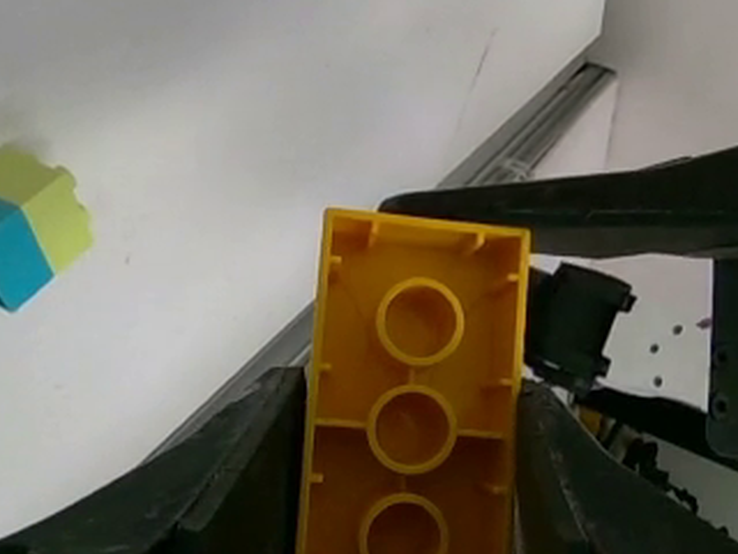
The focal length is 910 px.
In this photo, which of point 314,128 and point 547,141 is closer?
point 314,128

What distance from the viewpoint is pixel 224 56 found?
1.295ft

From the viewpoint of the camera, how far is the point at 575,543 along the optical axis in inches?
3.02

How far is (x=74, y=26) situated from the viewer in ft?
1.064

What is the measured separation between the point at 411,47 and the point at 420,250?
1.335 feet

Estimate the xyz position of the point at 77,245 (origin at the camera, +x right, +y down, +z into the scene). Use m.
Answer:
(-0.099, -0.011, 0.319)

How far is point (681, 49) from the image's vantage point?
2.653 ft

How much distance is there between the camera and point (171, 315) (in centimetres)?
42.6

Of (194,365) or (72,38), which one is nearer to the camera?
(72,38)

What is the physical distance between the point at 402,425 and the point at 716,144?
2.590 feet

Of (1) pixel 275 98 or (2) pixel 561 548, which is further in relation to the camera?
(1) pixel 275 98

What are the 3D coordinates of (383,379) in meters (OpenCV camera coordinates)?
(0.003, 0.016, 0.138)

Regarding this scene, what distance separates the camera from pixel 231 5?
388 mm

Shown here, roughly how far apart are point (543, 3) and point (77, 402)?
0.454 meters

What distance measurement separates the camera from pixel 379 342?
0.134 metres

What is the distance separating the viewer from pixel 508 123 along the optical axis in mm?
712

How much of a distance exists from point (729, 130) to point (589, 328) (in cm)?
32.7
